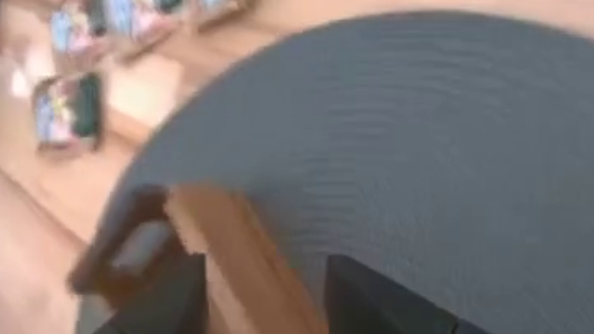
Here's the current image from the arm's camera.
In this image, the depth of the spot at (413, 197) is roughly 211 mm.
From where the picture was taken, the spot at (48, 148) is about 376 mm away.
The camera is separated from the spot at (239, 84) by 274 mm.
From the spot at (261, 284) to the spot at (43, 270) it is 241 mm.
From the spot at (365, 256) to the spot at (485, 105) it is 72 mm.
